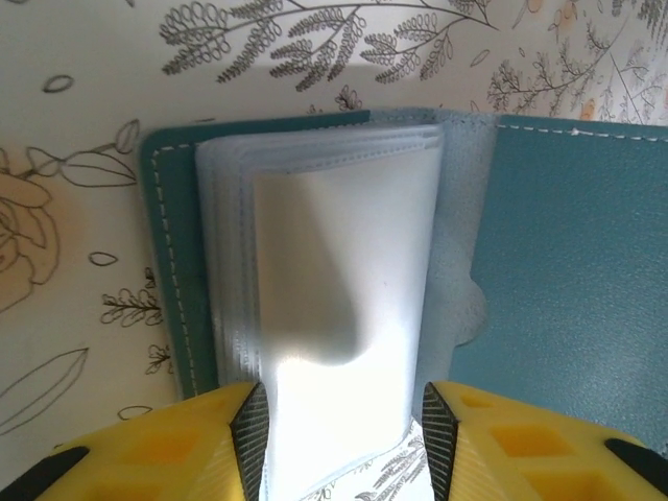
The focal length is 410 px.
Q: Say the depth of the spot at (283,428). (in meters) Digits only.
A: 0.104
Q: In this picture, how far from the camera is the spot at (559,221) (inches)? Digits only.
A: 3.8
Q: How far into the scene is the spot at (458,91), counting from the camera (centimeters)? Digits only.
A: 13.1
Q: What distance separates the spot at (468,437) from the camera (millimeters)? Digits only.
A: 64
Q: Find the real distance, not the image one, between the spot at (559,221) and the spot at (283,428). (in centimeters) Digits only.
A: 8.5
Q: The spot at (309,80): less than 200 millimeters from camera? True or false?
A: True.
